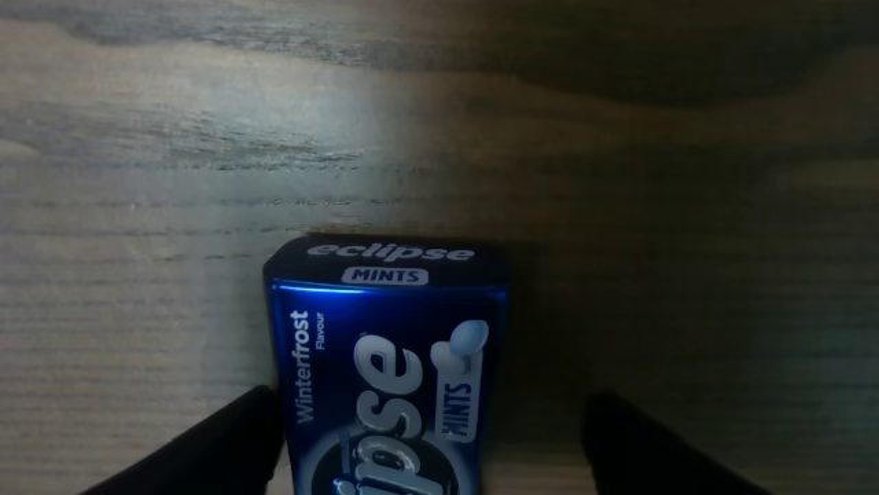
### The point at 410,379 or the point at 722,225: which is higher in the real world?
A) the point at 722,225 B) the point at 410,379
B

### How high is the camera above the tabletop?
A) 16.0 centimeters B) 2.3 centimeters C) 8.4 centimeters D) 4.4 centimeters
C

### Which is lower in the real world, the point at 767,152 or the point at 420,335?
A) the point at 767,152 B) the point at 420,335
A

